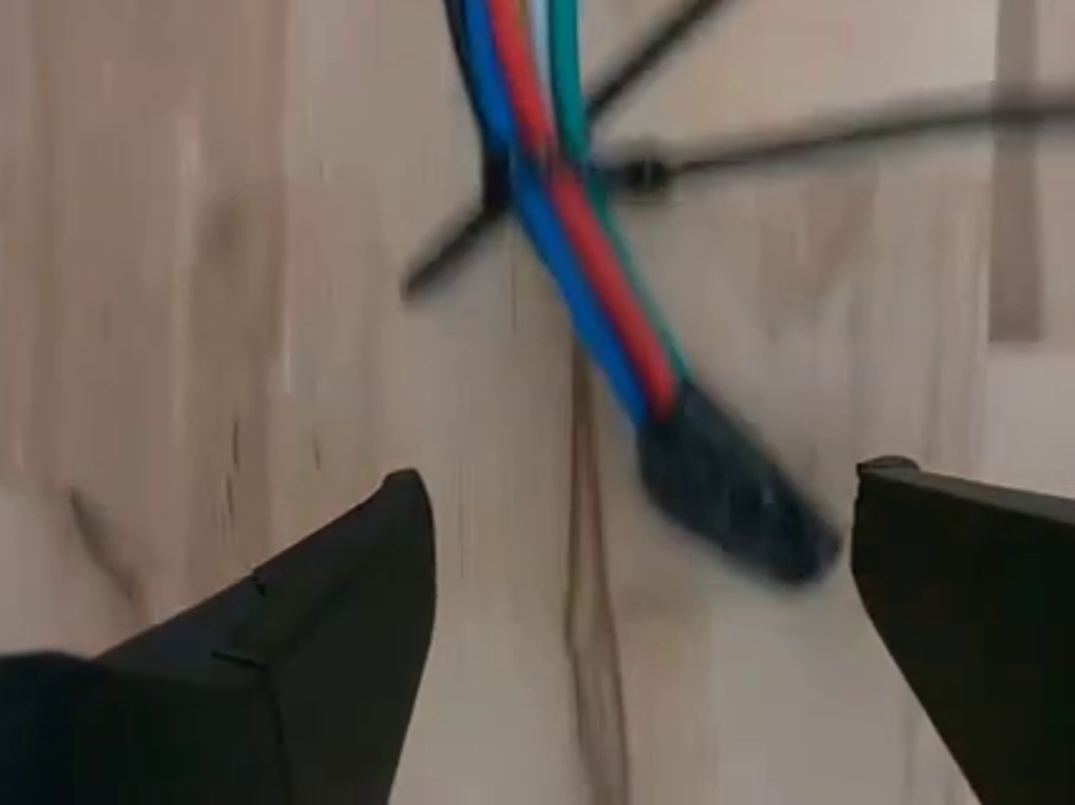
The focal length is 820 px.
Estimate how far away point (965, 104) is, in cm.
13.8
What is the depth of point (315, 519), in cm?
13.6
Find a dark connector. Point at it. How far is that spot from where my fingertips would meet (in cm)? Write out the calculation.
Where the fingertips would meet: pixel (643, 493), depth: about 10.9 cm
Dark connector: pixel (726, 484), depth: about 13.5 cm
Forward = object depth - fingertip depth = 13.5 - 10.9 = 2.6 cm
Right of the fingertips: about 1.6 cm
Down from the fingertips: about 0.3 cm
Straight-line distance = sqrt(forward^2 + right^2 + down^2) = sqrt(2.6^2 + 1.6^2 + 0.3^2) = 3.1 cm
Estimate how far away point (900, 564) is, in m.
0.093
